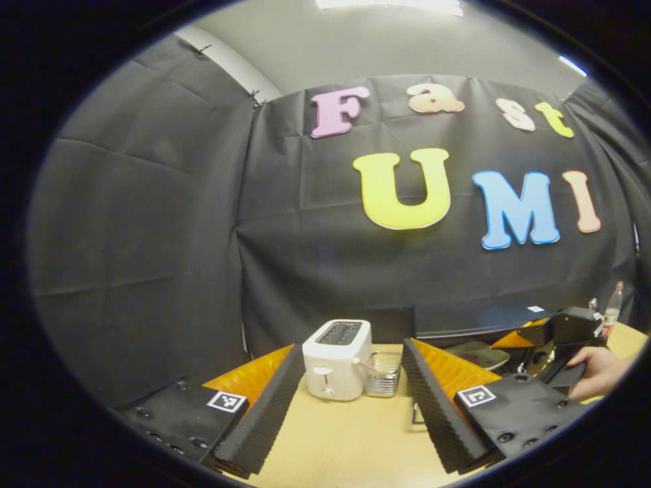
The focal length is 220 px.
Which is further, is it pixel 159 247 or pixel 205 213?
pixel 205 213

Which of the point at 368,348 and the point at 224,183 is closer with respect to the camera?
the point at 368,348

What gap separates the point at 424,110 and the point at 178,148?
1003 millimetres

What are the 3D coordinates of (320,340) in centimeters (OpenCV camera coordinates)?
(-1.6, 25.0, 45.1)

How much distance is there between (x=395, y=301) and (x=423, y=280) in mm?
123

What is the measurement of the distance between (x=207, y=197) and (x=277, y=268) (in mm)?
411

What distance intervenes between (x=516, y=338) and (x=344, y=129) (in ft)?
3.334

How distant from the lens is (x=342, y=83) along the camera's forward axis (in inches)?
35.23

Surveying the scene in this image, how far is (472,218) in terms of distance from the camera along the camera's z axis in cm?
60.8

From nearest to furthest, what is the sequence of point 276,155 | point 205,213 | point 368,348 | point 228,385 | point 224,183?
point 228,385 < point 368,348 < point 205,213 < point 224,183 < point 276,155

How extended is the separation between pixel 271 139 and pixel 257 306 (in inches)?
34.14

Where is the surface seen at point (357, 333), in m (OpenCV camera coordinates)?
(0.072, 0.244, 0.475)

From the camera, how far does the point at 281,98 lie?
0.971 m

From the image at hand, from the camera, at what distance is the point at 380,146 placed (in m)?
0.757

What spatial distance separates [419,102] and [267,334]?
1353 mm

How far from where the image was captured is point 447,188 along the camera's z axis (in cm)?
64.1

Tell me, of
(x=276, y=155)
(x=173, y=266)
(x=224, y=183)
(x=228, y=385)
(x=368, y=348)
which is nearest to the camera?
(x=228, y=385)

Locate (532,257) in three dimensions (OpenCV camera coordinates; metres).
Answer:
(0.725, 0.050, 0.502)

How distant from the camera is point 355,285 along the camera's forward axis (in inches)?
28.59

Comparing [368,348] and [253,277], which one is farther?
[253,277]

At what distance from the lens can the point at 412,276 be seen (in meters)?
0.663

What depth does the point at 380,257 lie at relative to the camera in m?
0.707

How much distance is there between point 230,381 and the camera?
0.283ft
